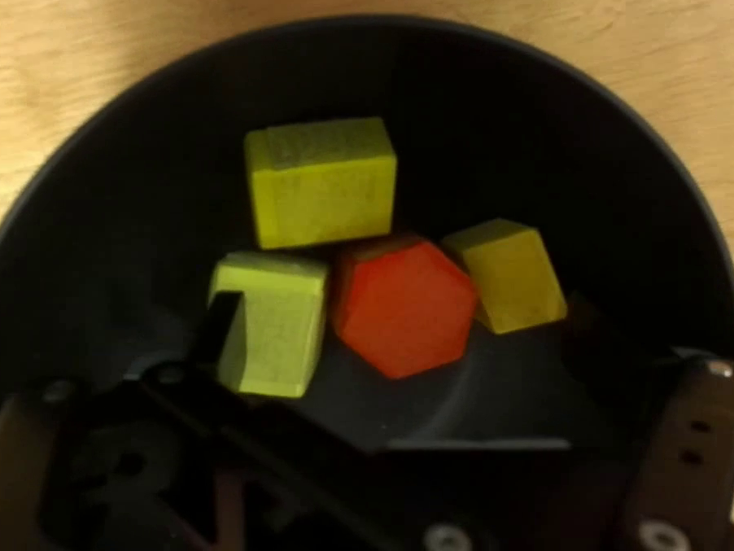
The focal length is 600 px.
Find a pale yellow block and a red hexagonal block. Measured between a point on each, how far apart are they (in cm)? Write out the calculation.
Pale yellow block: pixel (500, 251), depth ≈ 16.1 cm
Red hexagonal block: pixel (407, 295), depth ≈ 15.7 cm
Offset across the image ≈ 2.9 cm
Depth offset = 16.1 − 15.7 = 0.4 cm
Straight-line distance = √(offset across the image² + depth offset²) = √(2.9² + 0.4²) = 2.9 cm
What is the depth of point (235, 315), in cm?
13.9
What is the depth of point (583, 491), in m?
0.086
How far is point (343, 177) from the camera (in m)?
0.148
